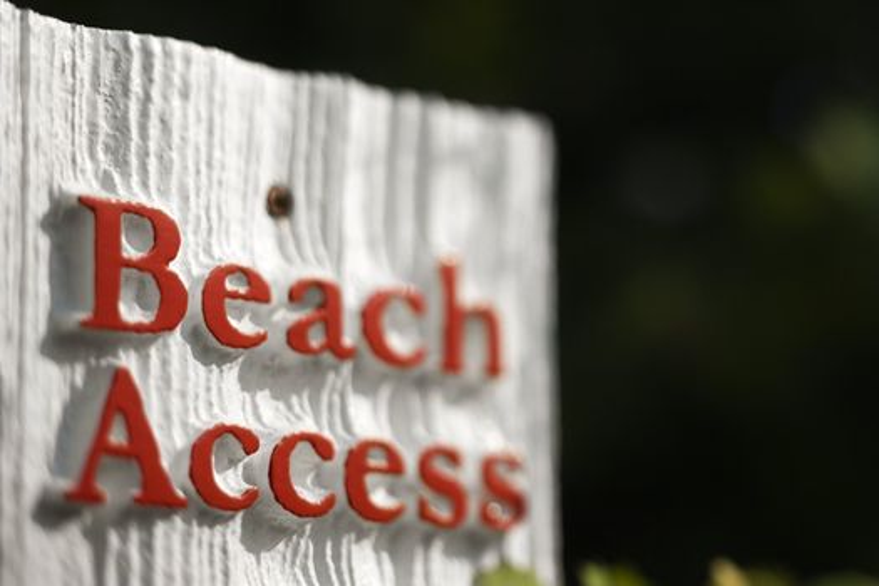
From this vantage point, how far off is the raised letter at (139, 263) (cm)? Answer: 85.3 cm
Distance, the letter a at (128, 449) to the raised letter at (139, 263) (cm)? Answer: 6.4 cm
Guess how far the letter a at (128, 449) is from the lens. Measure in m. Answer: 0.837 m
